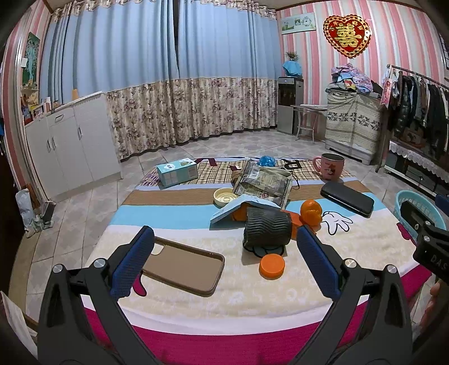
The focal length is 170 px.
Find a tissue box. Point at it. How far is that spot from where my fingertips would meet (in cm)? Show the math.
Where the fingertips would meet: pixel (224, 223), depth: about 13.1 cm
Tissue box: pixel (183, 170), depth: about 49.1 cm
Forward = object depth - fingertip depth = 49.1 - 13.1 = 36.0 cm
Right of the fingertips: about -11.8 cm
Down from the fingertips: about -5.8 cm
Total distance = sqrt(forward^2 + right^2 + down^2) = sqrt(36.0^2 + (-11.8)^2 + (-5.8)^2) = 38.3 cm
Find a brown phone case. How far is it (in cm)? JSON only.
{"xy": [194, 270], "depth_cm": 24.2}
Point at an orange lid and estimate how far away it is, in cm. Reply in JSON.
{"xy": [272, 265], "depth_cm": 23.2}
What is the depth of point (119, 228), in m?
0.324
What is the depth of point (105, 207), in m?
1.184
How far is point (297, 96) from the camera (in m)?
2.546
